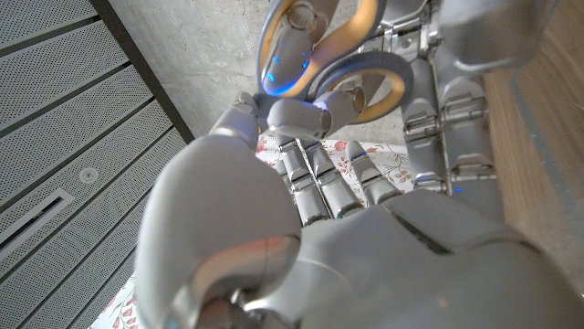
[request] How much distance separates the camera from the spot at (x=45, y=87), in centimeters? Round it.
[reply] It's 83 cm away.
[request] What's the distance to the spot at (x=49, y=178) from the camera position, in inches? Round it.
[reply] 34 in, roughly.
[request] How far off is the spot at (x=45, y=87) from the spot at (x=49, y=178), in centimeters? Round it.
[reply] Approximately 35 cm.
